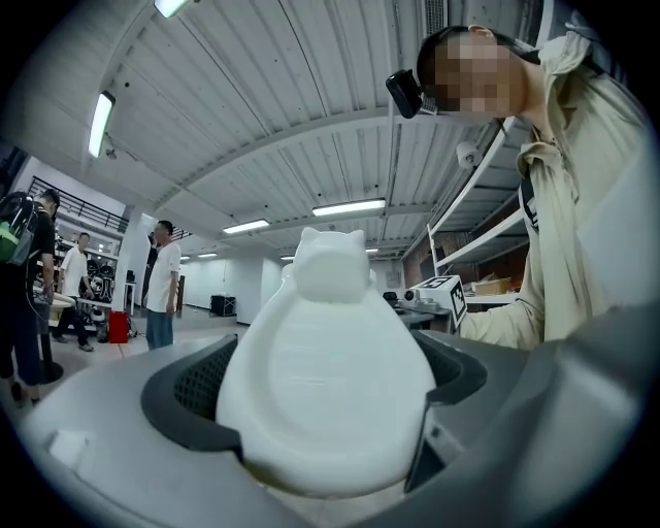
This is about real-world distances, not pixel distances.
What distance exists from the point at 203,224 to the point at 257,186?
2.363 meters

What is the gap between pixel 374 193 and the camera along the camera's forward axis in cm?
266.6

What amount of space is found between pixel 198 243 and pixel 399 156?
675.8cm

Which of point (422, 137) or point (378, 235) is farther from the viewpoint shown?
point (378, 235)

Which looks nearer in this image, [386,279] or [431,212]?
[431,212]

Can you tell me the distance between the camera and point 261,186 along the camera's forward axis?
241.0 centimetres

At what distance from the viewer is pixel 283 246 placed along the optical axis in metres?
5.530

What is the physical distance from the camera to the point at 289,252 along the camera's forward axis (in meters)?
5.695

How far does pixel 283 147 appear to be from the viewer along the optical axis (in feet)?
5.615

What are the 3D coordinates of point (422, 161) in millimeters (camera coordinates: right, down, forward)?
(1392, -1523, 1894)

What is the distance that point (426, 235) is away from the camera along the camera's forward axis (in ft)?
12.426

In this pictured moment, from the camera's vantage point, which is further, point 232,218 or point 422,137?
point 232,218

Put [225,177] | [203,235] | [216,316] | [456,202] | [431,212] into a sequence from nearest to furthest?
[456,202] < [225,177] < [431,212] < [203,235] < [216,316]

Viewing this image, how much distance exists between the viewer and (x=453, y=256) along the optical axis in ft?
4.582

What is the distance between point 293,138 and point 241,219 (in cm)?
273.0

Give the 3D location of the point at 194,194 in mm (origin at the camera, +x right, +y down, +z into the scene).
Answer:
(-2474, -1250, 2183)

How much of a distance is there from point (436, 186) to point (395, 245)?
2.714 metres

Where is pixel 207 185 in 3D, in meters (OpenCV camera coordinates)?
(-2.141, -1.365, 2.159)

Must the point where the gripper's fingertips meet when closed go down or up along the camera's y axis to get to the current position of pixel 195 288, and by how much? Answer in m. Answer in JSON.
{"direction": "down", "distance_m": 1.044}

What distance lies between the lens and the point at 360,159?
76.11 inches

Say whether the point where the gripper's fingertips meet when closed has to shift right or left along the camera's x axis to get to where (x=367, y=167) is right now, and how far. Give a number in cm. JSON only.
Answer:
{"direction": "right", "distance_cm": 55.9}

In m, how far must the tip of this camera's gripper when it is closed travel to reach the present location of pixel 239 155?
2.291

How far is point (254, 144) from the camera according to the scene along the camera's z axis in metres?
1.507

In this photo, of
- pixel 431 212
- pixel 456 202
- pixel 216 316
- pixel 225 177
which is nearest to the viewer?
pixel 456 202

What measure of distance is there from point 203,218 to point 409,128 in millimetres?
4457

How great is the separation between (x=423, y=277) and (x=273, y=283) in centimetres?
486.9

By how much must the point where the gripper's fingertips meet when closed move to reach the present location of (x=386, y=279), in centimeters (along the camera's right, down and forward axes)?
(212.6, 60.7, 554.1)
